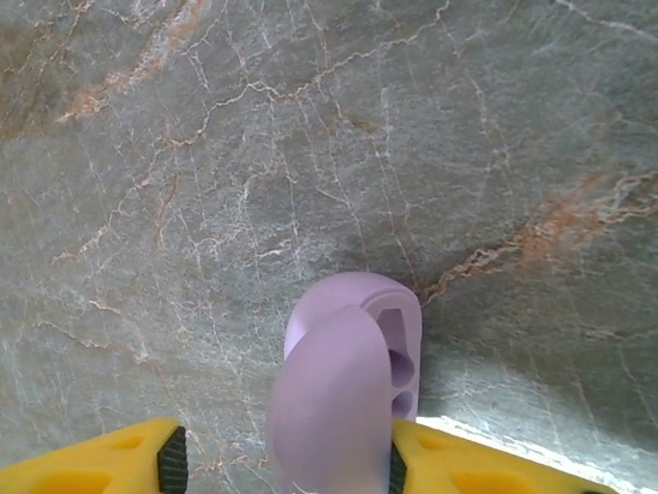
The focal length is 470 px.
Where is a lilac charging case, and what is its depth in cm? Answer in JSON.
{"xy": [350, 380], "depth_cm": 7.7}
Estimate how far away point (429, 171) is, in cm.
10.3
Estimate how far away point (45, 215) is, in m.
0.220
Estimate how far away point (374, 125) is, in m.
0.108
